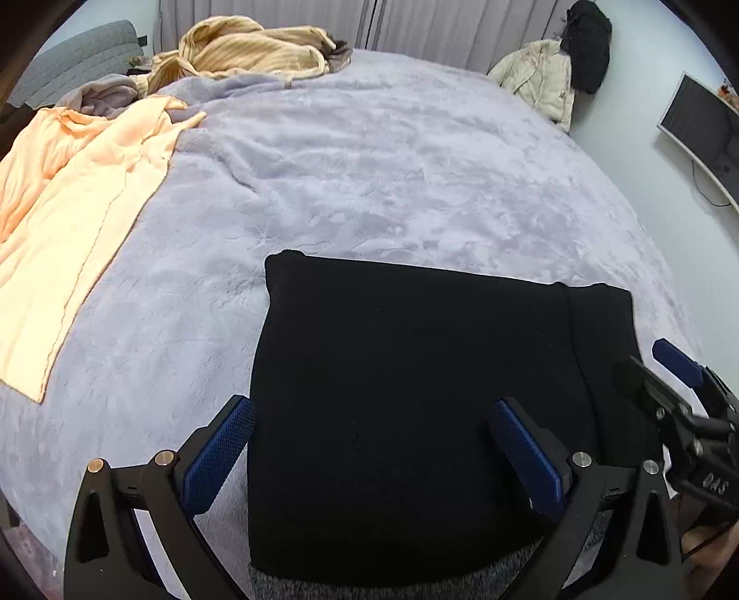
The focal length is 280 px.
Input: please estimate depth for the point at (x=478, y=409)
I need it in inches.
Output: Depth: 4.5 inches.
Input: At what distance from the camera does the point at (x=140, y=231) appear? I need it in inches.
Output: It's 8.5 inches away.
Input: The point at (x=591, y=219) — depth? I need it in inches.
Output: 13.5 inches from the camera.
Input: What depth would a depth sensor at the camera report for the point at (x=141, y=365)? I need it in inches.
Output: Looks like 5.7 inches.
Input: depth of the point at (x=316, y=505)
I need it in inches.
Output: The camera is 3.3 inches from the point at (x=316, y=505).
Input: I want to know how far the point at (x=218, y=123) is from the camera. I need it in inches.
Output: Somewhere near 13.3 inches.
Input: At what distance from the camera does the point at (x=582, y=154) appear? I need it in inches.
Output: Looks like 22.8 inches.
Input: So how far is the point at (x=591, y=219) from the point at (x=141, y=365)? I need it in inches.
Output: 23.0 inches
